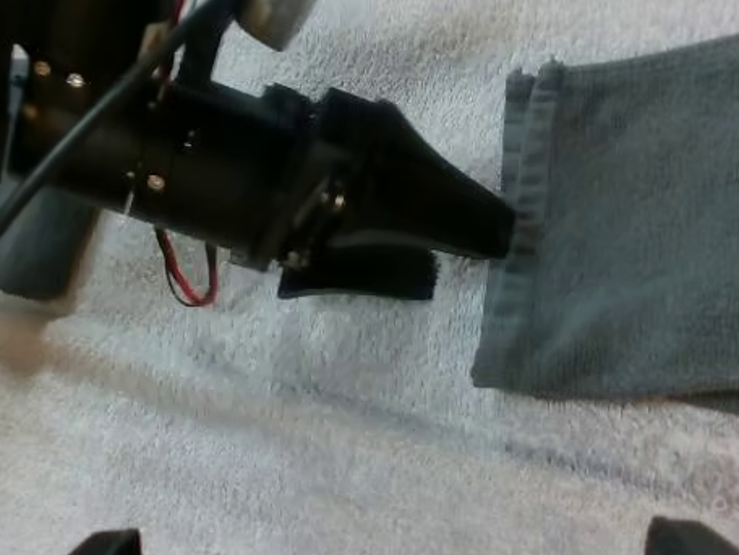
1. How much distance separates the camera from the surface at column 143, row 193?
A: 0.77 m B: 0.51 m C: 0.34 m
C
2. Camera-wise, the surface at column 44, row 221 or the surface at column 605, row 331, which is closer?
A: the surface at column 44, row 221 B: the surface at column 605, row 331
B
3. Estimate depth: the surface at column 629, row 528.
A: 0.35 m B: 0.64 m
A
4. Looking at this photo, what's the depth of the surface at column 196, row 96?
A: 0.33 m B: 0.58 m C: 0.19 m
A
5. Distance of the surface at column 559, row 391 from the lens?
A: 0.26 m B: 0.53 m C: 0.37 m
C
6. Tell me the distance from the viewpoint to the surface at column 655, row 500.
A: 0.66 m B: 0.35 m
B
